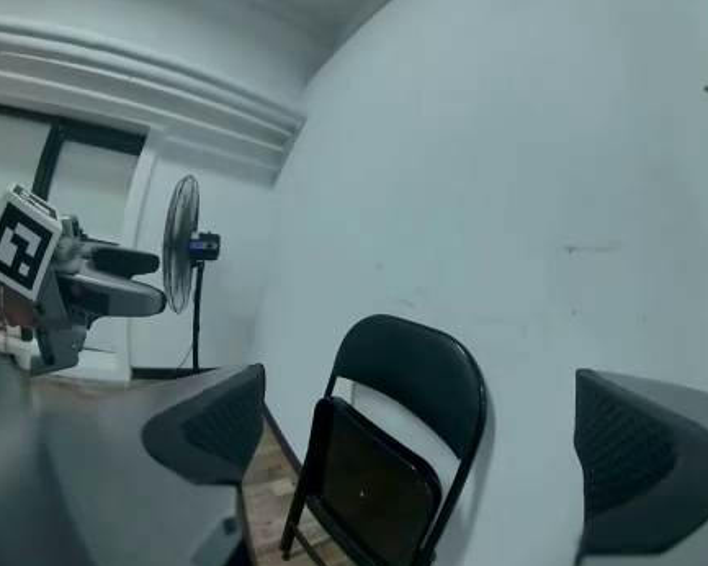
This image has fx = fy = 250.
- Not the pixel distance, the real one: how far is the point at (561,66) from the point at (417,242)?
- approximately 20.3 inches
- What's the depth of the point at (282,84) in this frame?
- approximately 68.8 inches
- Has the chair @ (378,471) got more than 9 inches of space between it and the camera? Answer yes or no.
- yes
